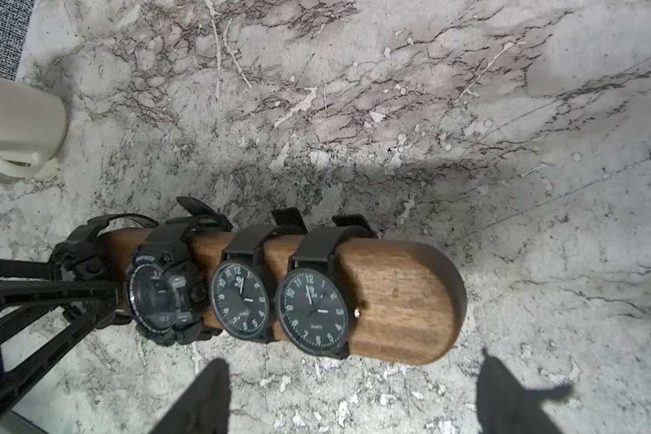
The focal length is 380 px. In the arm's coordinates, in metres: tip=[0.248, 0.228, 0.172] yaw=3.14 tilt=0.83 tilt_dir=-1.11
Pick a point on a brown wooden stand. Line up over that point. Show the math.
Brown wooden stand: at (404, 280)
Spot straight below the gripper: (438, 338)
Error right in the image ≈ -0.013 m
Error up in the image ≈ 0.022 m
Image right, in the arm's axes = (cos(yaw), sin(yaw)) = (cos(3.14), sin(3.14)) = (-1.000, 0.002)
Image up, in the arm's axes = (-sin(yaw), cos(yaw)) = (-0.002, -1.000)
Move = error right × image right + error up × image up = -0.013 × (-1.000, 0.002) + 0.022 × (-0.002, -1.000) = (0.013, -0.022) m
Goal = tip + move = (0.248, 0.228) + (0.013, -0.022) = (0.261, 0.206) m
Length of the move = √(0.013² + (-0.022)²) = 0.026 m
Lined up before moving (within 0.02 m)? 0.026 ≥ 0.02, so no
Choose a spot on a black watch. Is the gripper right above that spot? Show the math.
Black watch: at (240, 290)
Spot straight below the gripper: (438, 338)
Error right in the image ≈ -0.102 m
Error up in the image ≈ 0.017 m
Image right, in the arm's axes = (cos(yaw), sin(yaw)) = (cos(3.14), sin(3.14)) = (-1.000, 0.002)
Image up, in the arm's axes = (-sin(yaw), cos(yaw)) = (-0.002, -1.000)
Move = error right × image right + error up × image up = -0.102 × (-1.000, 0.002) + 0.017 × (-0.002, -1.000) = (0.102, -0.017) m
Goal = tip + move = (0.248, 0.228) + (0.102, -0.017) = (0.350, 0.211) m
Length of the move = √(0.102² + (-0.017)²) = 0.103 m
Lined up (within 0.02 m)? 0.103 ≥ 0.02, so no
